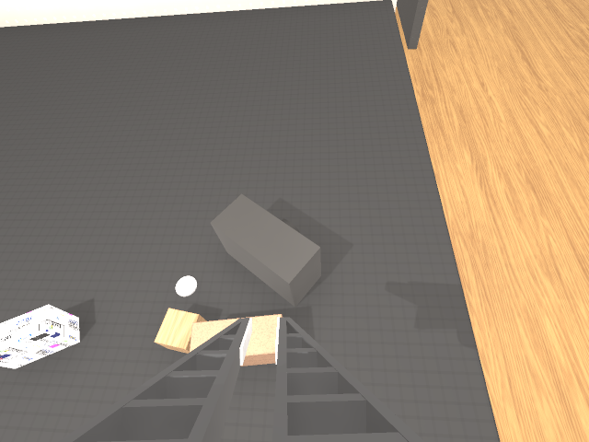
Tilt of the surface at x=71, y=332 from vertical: 0°
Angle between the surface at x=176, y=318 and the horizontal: 0°
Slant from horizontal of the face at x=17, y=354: 90°
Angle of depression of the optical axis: 57°
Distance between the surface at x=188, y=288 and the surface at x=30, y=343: 5.4 inches
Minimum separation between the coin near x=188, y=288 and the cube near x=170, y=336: 0.8 inches
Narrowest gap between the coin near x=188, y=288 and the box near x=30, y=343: 3.9 inches
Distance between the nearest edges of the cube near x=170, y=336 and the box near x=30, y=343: 3.6 inches
